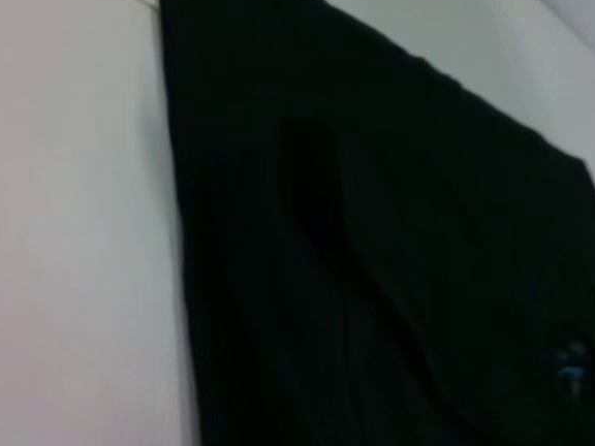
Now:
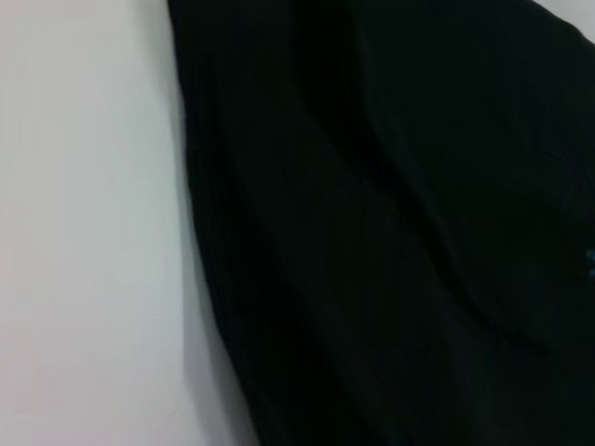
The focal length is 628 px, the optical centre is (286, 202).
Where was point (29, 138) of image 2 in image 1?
[43, 260]
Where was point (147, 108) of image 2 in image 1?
[148, 226]
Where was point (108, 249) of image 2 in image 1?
[110, 363]
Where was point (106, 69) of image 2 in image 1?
[113, 191]
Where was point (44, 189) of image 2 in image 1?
[54, 307]
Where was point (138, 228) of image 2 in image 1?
[137, 341]
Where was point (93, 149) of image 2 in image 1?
[99, 267]
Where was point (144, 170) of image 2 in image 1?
[144, 285]
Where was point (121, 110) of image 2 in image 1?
[125, 229]
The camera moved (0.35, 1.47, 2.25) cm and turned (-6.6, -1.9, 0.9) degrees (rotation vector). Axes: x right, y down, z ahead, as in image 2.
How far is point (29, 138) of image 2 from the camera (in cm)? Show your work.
In image 1: (43, 260)
Lens distortion: small
Corrected for the turn = (43, 260) rotated by (6.6, 1.9, -0.9) degrees = (68, 191)
Parallax in y = 191 − 138 = 53 px
Pixels from centre = 191 − 202 = -11 px
Depth = (focal length × move down − pixels from centre × move ahead) / parallax = (628 × 1.47 − (-11) × 2.25) / 53 = (923.16 − (-24.75)) / 53 = 947.91 / 53 = 17.9 cm
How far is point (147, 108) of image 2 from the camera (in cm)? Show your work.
In image 1: (148, 226)
Lens distortion: small
Corrected for the turn = (148, 226) rotated by (6.6, 1.9, -0.9) degrees = (169, 156)
Parallax in y = 156 − 108 = 48 px
Pixels from centre = 156 − 202 = -46 px
Depth = (focal length × move down − pixels from centre × move ahead) / parallax = (628 × 1.47 − (-46) × 2.25) / 48 = (923.16 − (-103.5)) / 48 = 1026.66 / 48 = 21.4 cm
